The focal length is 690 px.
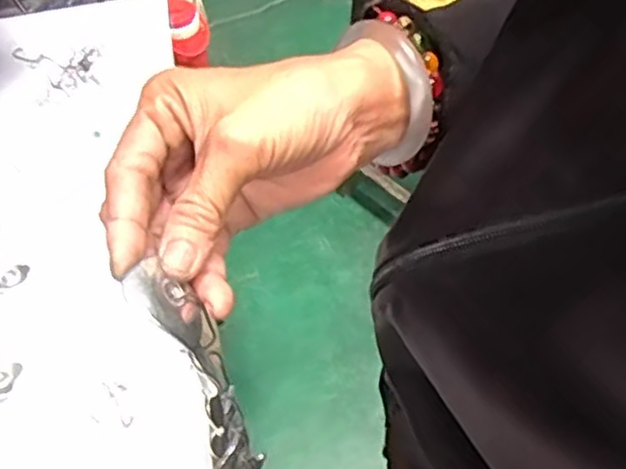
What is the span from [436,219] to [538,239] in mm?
43

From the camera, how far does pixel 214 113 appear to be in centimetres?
25.8

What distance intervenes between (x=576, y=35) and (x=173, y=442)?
0.40 metres

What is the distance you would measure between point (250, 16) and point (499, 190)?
1.93 m

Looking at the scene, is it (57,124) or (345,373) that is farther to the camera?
(345,373)

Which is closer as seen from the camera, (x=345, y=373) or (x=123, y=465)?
(x=123, y=465)

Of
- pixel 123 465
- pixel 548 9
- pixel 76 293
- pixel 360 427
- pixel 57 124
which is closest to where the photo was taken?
pixel 548 9

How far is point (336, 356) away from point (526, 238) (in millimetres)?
1164

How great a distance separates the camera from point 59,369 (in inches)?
21.72

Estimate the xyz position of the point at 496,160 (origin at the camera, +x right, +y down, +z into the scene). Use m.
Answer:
(0.070, -0.028, 0.267)

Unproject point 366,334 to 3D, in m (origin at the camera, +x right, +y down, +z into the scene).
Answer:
(0.109, 0.205, 1.425)

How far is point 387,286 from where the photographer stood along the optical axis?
28.5cm

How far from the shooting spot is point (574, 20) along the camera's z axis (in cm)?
26.3

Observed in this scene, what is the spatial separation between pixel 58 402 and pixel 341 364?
2.919 ft

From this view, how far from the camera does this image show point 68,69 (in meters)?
0.77

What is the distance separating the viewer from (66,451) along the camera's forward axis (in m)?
0.52

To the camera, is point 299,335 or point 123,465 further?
point 299,335

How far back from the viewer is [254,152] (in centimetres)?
24.7

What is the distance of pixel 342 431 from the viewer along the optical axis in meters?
1.31

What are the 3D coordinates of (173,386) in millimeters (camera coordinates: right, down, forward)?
(-111, 121, 547)

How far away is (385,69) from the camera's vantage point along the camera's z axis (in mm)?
286

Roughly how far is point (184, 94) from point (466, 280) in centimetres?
12.6

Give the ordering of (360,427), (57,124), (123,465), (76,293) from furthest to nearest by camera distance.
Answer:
(360,427), (57,124), (76,293), (123,465)
